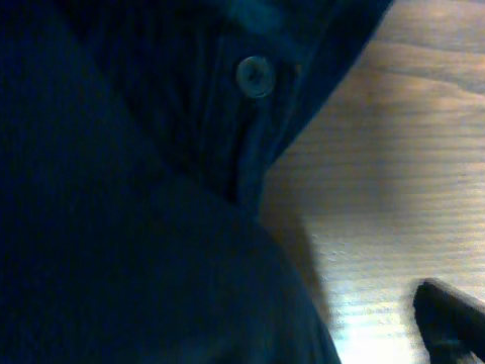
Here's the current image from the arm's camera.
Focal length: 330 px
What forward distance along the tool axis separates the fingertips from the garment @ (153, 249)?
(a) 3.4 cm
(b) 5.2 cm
(a)
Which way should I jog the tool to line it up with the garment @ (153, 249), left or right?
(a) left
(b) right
(a)
